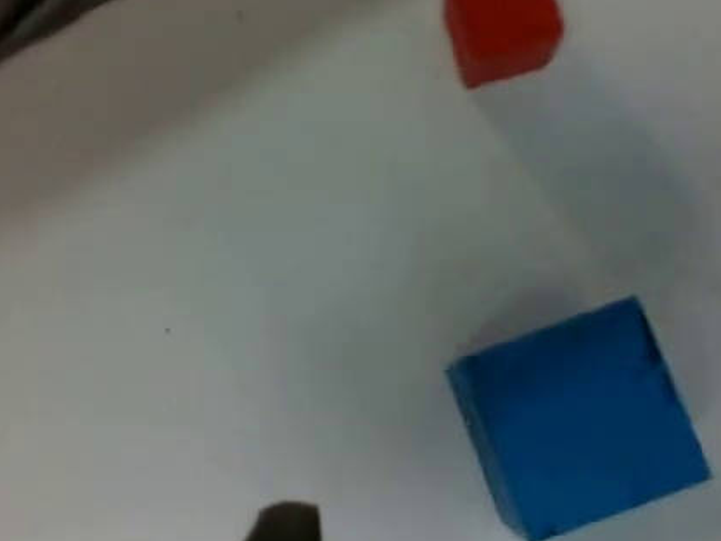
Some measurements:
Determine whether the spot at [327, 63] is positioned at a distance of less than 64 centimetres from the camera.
yes
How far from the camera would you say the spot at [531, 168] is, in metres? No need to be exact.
That's 0.32 metres.
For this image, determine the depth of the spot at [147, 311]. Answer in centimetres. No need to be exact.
Depth: 31 centimetres.
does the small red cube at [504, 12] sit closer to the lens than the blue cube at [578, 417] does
no
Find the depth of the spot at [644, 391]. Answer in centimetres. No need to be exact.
The depth is 26 centimetres.
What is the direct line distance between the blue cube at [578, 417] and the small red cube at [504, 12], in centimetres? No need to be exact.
Just about 12 centimetres.
